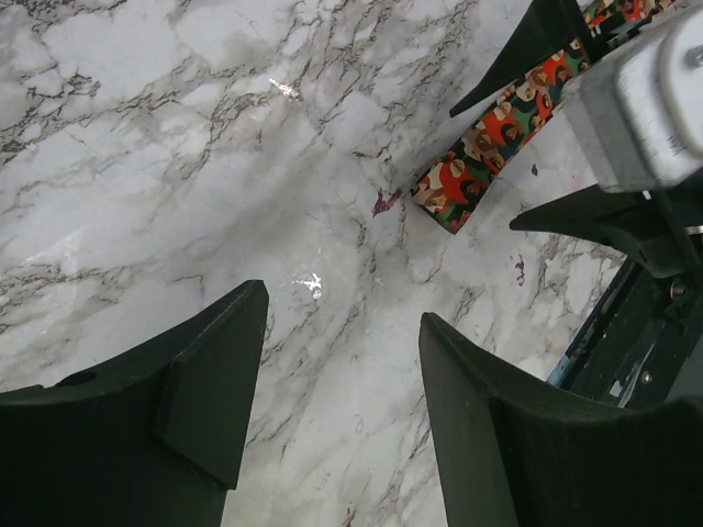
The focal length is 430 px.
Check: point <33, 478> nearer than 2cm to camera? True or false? False
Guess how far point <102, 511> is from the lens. 6.1cm
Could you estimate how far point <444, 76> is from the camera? 30.2cm
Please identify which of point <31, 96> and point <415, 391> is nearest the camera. Point <31, 96>
